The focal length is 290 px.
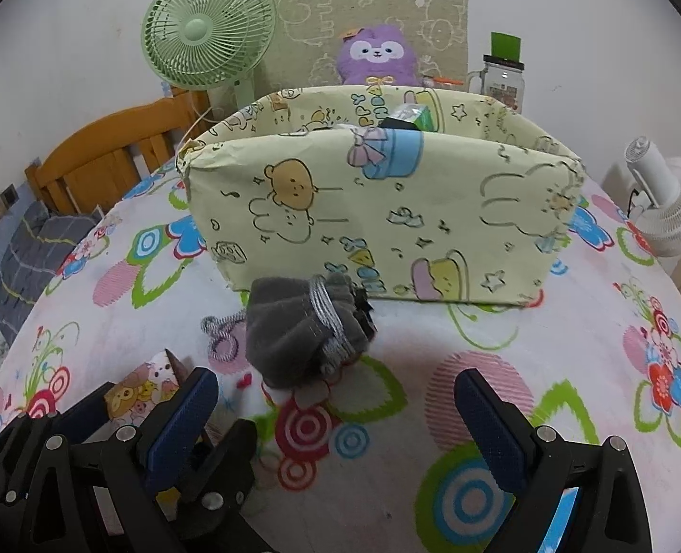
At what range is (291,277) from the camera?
0.160 m

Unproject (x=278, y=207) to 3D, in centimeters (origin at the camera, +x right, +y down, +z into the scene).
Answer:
(-2.8, -3.1, 12.7)

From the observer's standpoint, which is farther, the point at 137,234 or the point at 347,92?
the point at 137,234

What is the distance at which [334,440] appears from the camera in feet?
0.382

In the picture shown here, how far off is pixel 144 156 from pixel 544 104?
987 mm

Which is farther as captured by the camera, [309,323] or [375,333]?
[375,333]

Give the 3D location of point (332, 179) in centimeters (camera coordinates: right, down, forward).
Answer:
(-0.3, -3.9, 11.3)

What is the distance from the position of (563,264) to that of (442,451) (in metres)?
0.173

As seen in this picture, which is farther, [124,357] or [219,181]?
[124,357]

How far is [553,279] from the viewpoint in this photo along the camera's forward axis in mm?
173

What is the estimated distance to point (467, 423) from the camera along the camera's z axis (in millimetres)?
93

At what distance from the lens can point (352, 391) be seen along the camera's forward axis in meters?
0.133

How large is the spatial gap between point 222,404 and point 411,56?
0.550 m

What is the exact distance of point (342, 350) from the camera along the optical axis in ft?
0.402

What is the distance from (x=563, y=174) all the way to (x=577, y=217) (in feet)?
0.670

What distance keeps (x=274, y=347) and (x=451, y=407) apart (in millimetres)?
87

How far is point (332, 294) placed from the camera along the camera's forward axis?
128mm

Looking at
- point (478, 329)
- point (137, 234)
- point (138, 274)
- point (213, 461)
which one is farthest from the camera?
point (137, 234)

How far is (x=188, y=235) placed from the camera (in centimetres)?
24.1

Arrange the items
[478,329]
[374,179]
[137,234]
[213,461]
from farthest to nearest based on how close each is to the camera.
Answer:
[137,234], [478,329], [374,179], [213,461]

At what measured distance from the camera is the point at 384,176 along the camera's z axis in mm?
111

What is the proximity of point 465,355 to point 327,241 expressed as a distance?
93 mm

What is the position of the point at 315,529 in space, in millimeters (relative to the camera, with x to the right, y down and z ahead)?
(-10, 104, 87)
